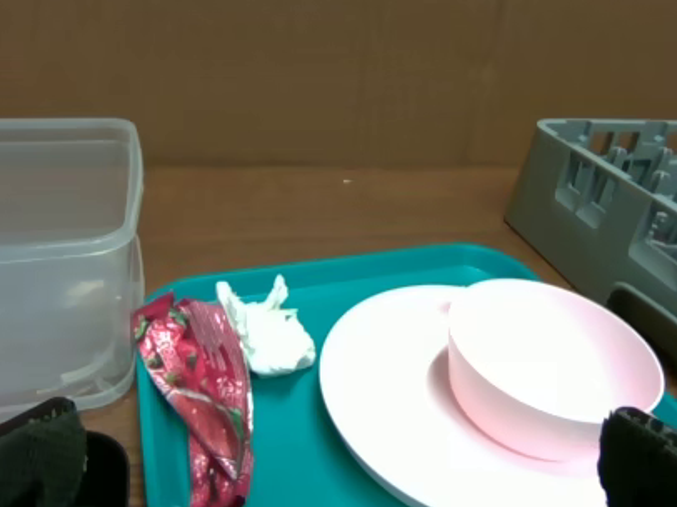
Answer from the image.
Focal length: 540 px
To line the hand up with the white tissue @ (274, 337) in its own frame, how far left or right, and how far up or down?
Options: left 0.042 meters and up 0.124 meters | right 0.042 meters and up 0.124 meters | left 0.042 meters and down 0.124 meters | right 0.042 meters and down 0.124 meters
left 0.042 meters and down 0.124 meters

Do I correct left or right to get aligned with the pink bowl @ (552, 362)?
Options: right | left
right

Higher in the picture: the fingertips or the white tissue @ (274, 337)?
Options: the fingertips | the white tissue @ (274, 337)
the white tissue @ (274, 337)

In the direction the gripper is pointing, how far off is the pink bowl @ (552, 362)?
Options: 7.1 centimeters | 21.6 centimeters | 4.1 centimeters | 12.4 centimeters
21.6 centimeters

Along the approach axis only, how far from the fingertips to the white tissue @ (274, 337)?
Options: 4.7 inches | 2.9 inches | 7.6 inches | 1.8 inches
7.6 inches

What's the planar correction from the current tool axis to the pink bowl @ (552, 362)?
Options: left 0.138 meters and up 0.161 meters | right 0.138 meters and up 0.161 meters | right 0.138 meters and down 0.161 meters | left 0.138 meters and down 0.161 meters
right 0.138 meters and down 0.161 meters

